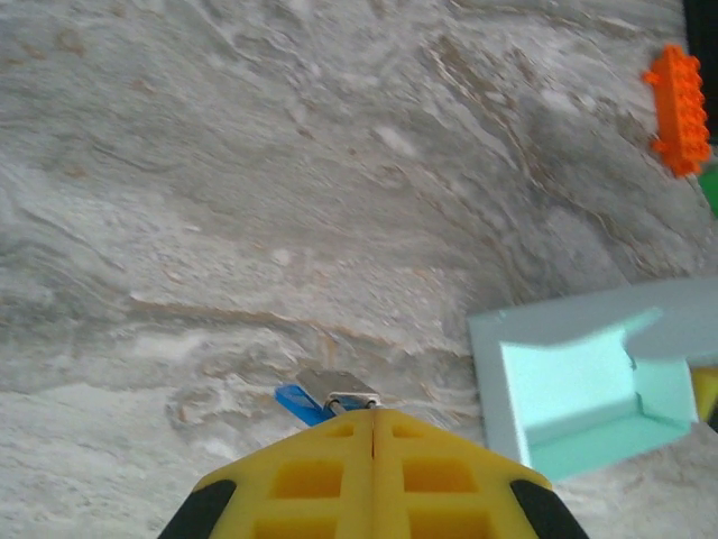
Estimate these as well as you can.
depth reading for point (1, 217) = 0.23m
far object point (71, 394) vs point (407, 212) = point (407, 212)
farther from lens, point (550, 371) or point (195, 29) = point (550, 371)
